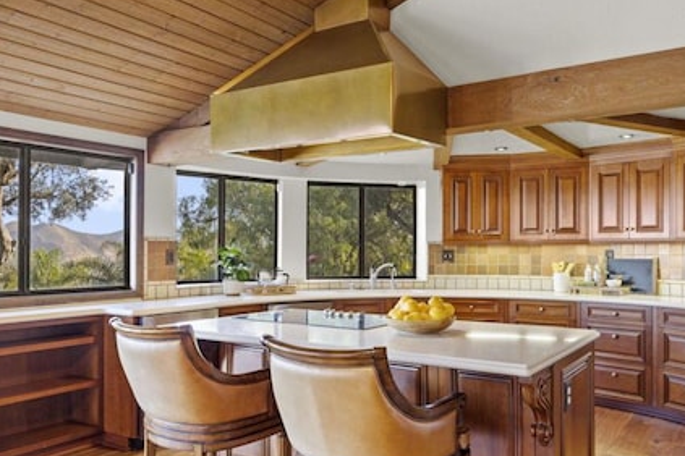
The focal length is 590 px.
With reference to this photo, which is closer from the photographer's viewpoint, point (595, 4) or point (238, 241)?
point (595, 4)

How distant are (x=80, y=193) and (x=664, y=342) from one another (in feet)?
14.7

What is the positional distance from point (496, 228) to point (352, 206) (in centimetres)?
145

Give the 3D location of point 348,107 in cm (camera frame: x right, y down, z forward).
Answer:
(3, -54, 265)

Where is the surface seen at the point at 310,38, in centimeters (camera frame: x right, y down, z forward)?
(-18, -107, 339)

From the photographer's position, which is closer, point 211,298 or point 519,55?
point 519,55

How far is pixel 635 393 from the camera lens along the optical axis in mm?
4453

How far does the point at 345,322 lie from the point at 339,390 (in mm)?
1280

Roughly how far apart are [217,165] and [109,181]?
88 cm

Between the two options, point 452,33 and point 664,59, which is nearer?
point 664,59

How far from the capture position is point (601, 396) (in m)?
4.65

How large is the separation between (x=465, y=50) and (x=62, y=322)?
296 cm

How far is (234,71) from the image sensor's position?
401 cm

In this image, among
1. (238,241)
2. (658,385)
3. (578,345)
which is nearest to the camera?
(578,345)

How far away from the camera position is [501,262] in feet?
19.2

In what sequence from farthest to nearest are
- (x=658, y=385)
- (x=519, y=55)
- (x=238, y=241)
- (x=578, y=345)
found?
(x=238, y=241) > (x=658, y=385) > (x=519, y=55) > (x=578, y=345)

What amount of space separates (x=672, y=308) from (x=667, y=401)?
0.72 meters

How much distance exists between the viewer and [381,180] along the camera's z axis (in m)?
5.89

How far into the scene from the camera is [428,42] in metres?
3.28

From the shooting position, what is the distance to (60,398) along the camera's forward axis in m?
4.21

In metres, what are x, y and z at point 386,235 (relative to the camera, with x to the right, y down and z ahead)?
(0.46, 0.08, 6.03)

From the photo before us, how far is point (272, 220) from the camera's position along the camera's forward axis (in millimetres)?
5659

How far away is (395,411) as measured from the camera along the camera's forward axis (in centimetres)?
180
